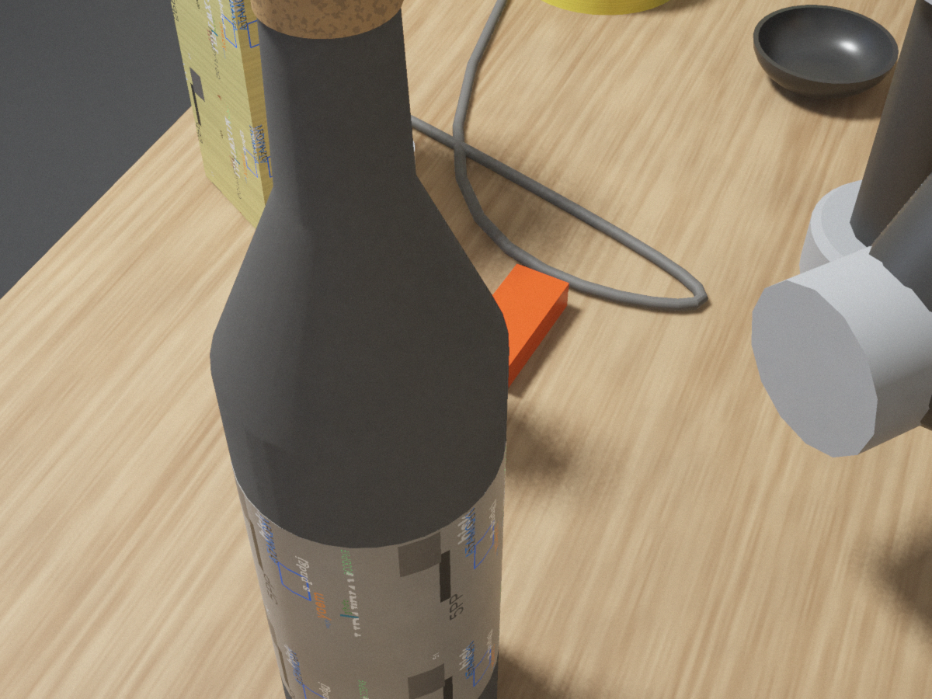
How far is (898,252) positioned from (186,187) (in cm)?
38.7

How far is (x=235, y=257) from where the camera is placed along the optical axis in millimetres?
606

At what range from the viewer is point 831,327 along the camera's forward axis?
389 millimetres

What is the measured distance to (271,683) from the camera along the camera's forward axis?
446 millimetres

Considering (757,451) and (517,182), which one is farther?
(517,182)

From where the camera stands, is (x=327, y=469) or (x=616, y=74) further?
(x=616, y=74)

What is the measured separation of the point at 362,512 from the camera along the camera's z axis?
11.71 inches

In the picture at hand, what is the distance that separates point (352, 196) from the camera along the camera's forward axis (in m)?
0.25

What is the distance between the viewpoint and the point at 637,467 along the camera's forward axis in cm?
51.5

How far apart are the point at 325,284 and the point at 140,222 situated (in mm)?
388

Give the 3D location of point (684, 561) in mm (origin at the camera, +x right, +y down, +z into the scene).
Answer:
(87, 84, 483)

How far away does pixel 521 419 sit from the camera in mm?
533

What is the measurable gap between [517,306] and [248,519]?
253mm

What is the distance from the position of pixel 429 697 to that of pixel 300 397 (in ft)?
0.45

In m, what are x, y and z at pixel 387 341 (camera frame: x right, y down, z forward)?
(-0.018, -0.002, 0.272)

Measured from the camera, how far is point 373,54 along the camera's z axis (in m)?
0.23

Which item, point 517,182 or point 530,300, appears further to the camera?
point 517,182
